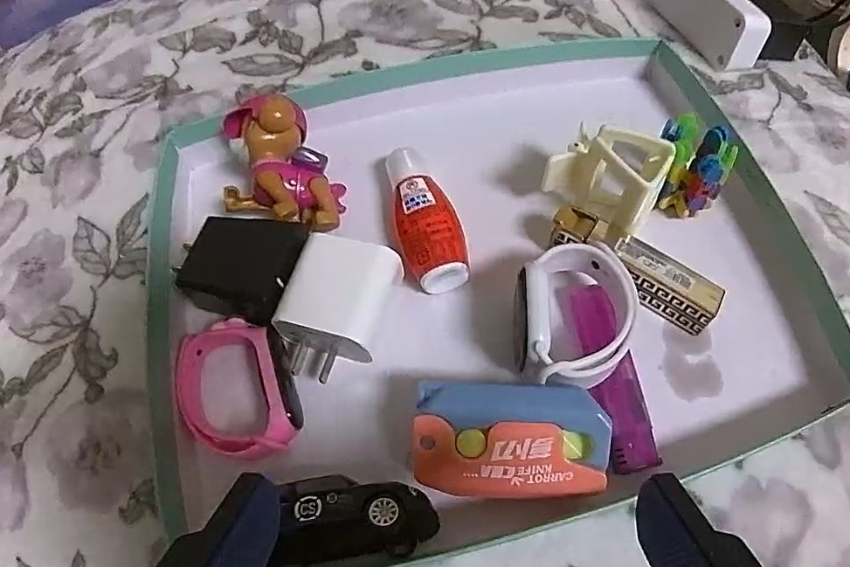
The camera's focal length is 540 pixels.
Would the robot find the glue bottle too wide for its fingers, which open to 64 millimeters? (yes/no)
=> No
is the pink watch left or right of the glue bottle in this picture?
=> left
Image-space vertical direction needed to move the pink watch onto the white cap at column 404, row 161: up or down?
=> up
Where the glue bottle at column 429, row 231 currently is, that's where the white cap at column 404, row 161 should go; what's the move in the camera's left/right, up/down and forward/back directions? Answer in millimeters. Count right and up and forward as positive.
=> [13, -39, -21]
